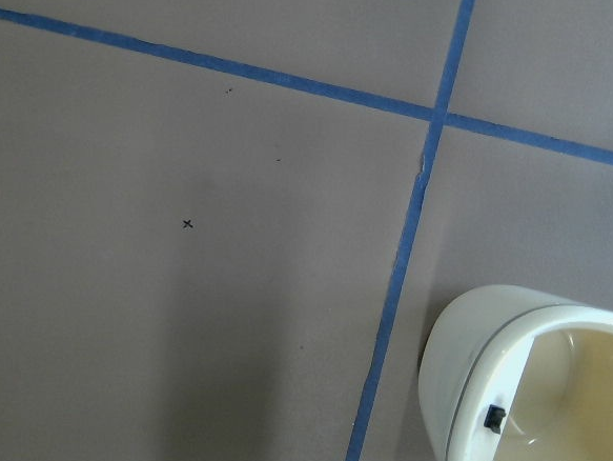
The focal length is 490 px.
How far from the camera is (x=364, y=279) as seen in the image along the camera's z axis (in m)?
0.372

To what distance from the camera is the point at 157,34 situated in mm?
375

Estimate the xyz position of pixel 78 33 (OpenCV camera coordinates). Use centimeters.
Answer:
(-17.7, -15.3, 37.8)

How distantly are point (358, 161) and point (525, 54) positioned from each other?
5.87 inches

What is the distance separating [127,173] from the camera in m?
0.379

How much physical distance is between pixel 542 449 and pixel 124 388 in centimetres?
31.9

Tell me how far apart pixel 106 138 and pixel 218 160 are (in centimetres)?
8.9

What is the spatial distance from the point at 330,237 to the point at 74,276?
0.202m

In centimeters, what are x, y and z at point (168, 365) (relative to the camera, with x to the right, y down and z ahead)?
(-10.7, 10.5, 38.2)

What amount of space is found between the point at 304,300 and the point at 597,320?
7.96 inches

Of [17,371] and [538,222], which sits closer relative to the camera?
[538,222]

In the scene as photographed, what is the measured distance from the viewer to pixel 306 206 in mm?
373

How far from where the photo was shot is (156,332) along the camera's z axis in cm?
38.2

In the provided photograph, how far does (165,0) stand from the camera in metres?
0.374

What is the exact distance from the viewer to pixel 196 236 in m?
0.378

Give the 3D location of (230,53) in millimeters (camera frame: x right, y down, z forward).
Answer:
(-58, -136, 372)

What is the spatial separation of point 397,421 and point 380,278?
111 millimetres

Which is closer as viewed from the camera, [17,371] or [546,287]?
[546,287]

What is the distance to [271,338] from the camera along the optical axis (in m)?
0.377

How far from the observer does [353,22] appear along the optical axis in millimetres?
367
